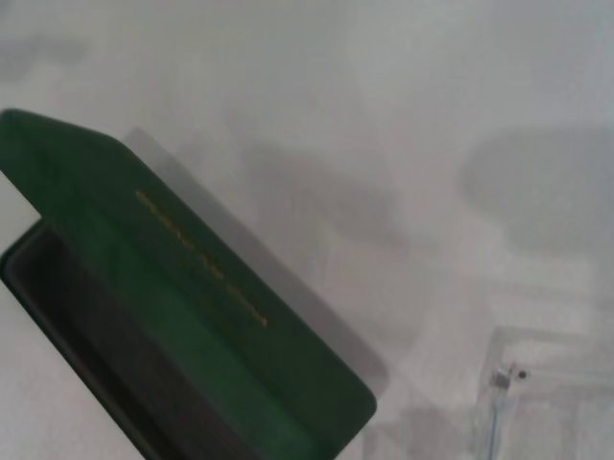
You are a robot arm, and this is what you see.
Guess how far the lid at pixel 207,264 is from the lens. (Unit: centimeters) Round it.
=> 21
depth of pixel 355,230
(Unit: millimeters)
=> 251
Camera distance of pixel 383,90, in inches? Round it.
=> 10
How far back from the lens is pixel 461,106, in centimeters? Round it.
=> 26
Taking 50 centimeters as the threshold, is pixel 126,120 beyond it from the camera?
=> no
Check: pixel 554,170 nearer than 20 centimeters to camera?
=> no
